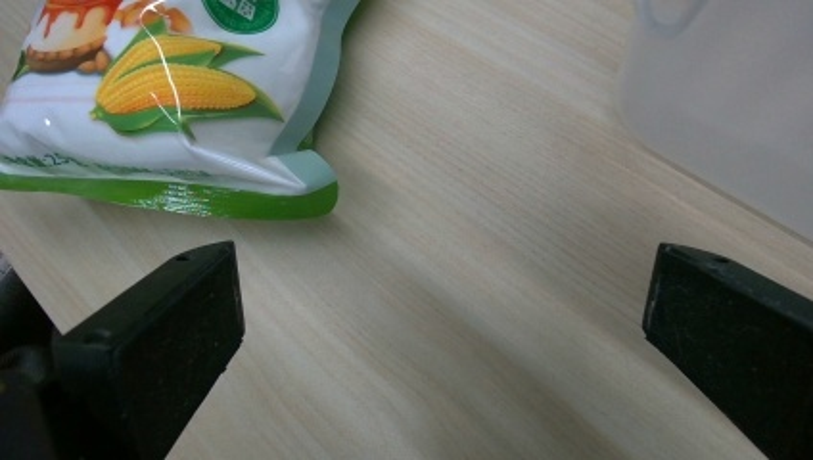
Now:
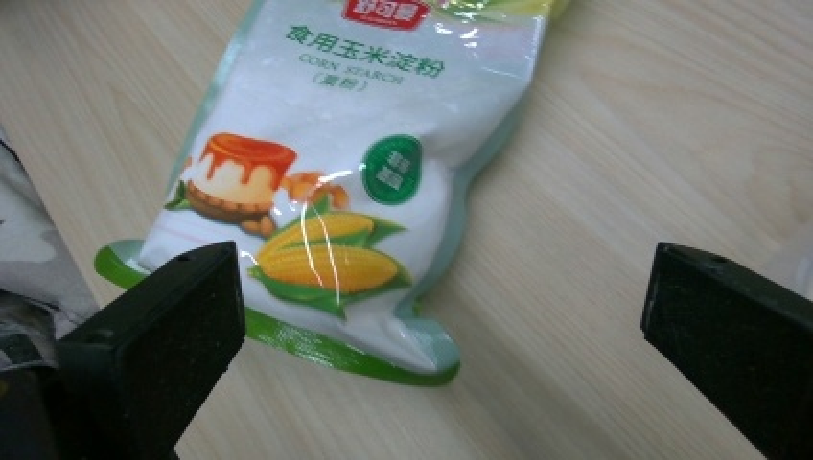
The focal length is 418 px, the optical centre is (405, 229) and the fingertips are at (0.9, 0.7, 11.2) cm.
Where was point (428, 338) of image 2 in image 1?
[301, 164]
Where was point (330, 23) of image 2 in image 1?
out of view
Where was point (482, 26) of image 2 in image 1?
out of view
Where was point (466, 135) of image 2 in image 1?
out of view
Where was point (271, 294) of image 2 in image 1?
[116, 132]
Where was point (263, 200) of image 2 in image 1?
[96, 37]
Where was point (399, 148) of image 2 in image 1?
out of view
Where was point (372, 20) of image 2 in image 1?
out of view
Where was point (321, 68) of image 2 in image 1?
out of view
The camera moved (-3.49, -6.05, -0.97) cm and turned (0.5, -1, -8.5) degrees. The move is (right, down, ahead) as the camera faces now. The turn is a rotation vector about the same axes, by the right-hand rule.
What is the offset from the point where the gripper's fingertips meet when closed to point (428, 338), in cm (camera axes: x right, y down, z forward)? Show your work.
Same point in image 1: (301, 164)
Lens distortion: small
Without the rotation = (301, 164) rotated by (-0.5, 1, 8.5) degrees = (319, 154)
Disparity in y = 154 − 338 = -184 px
Pixels from centre = 154 − 229 = -75 px
Depth = (focal length × move down − pixels from centre × move ahead) / disparity = (418 × (-6.05) − (-75) × (-0.97)) / (-184) = (-2528.9 − 72.75) / (-184) = -2601.65 / (-184) = 14.1 cm
Right of the camera = (x − centre x) × depth / focal length = (428 − 405) × 14.1 / 418 = 0.8 cm
Down from the camera = (y − centre y) × depth / focal length = (338 − 229) × 14.1 / 418 = 3.7 cm
From the fingertips = (right, down, depth) − fingertips = (0.8, 3.7, 14.1) − (0.9, 0.7, 11.2) = (-0.1, 3.0, 2.9) cm
Between the fingers? no
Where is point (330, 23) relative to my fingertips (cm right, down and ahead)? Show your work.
Same point in image 1: out of view, so can't triangulate
Estimated depth ≈ 18.1 cm
Right of the camera = (x − centre x) × depth / focal length = (330 − 405) × 18.1 / 418 = -3.2 cm
Down from the camera = (y − centre y) × depth / focal length = (23 − 229) × 18.1 / 418 = -8.9 cm
From the fingertips = (right, down, depth) − fingertips = (-3.2, -8.9, 18.1) − (0.9, 0.7, 11.2) = (-4.1, -9.6, 6.9) cm
Between the fingers? no
